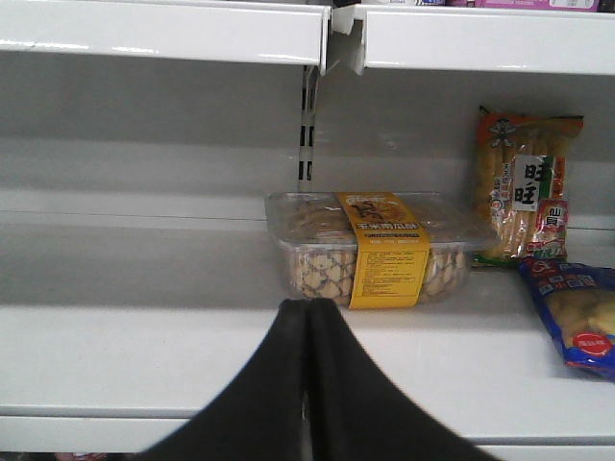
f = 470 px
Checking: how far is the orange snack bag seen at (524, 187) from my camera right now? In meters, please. That's 0.607 m.
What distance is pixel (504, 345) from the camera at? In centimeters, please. Pixel (504, 345) sits about 47.5 cm away.
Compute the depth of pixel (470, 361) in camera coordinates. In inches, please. Somewhere near 17.8 in.
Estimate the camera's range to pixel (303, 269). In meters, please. Roughly 0.489 m.
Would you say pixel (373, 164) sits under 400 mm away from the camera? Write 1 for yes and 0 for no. 0
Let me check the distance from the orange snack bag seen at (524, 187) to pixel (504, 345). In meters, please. Straight line: 0.226 m.
